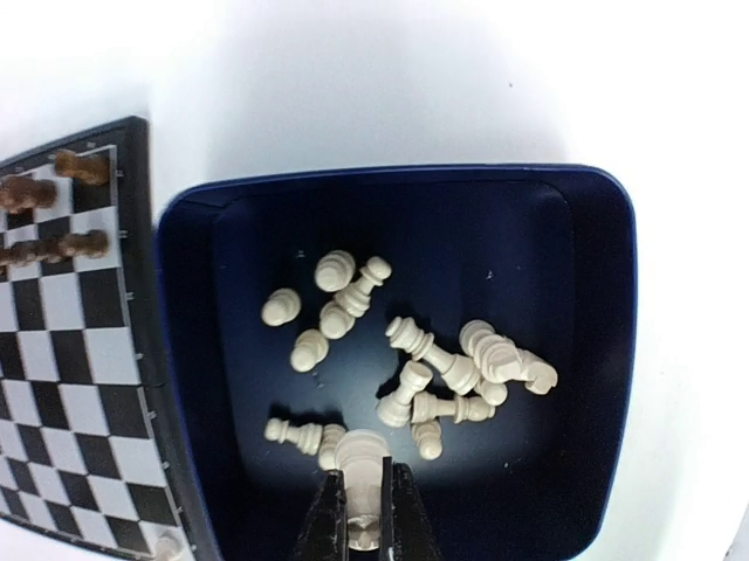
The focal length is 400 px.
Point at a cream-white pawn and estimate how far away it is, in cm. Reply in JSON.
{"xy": [459, 371], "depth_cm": 18.0}
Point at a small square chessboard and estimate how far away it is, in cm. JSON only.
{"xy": [84, 470], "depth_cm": 19.5}
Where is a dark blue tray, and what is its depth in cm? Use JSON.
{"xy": [519, 248], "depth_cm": 18.8}
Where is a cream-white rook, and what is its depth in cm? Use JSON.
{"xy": [474, 409], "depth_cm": 18.6}
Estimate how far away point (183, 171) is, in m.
0.19
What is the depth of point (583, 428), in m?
0.17
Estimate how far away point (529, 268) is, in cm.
18.9
